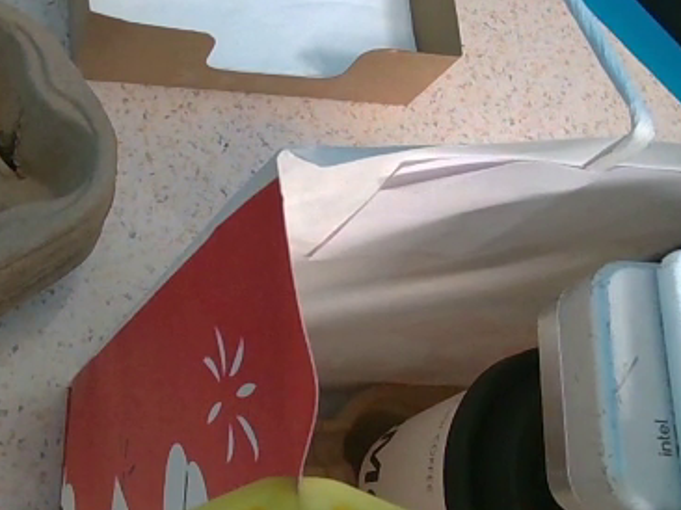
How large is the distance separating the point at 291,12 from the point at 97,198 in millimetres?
210

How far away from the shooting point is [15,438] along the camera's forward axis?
30.2 cm

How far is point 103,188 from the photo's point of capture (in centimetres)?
25.3

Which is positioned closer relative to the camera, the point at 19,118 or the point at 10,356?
the point at 19,118

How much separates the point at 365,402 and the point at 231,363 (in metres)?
0.21

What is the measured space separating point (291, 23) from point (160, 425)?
30.9cm

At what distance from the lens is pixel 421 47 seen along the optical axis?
0.44m

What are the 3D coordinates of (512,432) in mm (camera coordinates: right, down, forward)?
(48, 50, 206)

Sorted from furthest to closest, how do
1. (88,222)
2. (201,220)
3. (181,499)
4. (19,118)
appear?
(201,220)
(19,118)
(88,222)
(181,499)

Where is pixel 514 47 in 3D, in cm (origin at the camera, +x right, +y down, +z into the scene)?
(12.1, -14.6, 51.7)

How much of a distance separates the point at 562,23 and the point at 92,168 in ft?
1.35

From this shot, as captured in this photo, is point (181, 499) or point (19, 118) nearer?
point (181, 499)

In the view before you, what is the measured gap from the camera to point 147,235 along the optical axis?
1.169 feet

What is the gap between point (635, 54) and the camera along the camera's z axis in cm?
58.5

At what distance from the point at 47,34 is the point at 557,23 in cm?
39.9

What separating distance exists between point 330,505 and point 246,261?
0.05 metres

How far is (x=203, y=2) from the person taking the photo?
0.39 meters

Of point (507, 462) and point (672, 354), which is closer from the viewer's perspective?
point (672, 354)

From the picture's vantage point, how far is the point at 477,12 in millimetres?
512

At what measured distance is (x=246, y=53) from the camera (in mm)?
395

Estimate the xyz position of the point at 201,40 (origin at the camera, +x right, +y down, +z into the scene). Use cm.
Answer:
(-6.7, -10.3, 34.3)

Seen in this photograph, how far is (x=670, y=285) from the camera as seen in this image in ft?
0.39

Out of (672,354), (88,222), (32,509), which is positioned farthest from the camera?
(32,509)
